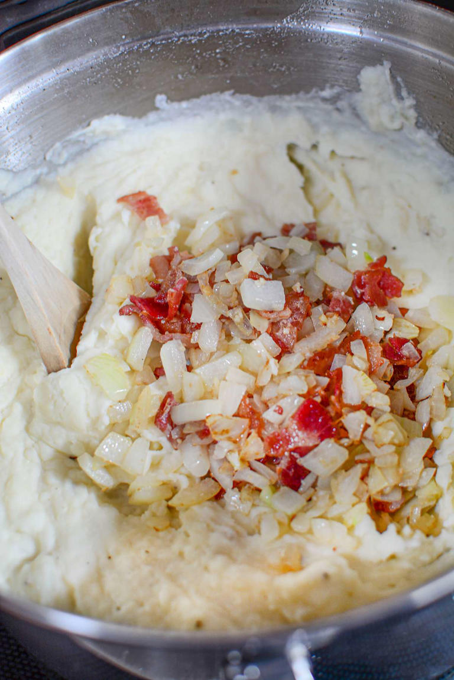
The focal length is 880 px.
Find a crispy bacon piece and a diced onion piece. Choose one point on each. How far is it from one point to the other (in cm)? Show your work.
Crispy bacon piece: at (301, 430), depth ~ 25.5 cm
Diced onion piece: at (174, 364), depth ~ 27.0 cm
Gap across the image ~ 4.2 cm
Depth gap = 27.0 - 25.5 = 1.5 cm
Total distance = sqrt(gap across the image**2 + depth gap**2) = sqrt(4.2**2 + 1.5**2) = 4.5 cm
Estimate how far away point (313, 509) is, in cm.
25.2
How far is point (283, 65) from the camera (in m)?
0.32
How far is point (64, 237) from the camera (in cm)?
30.5
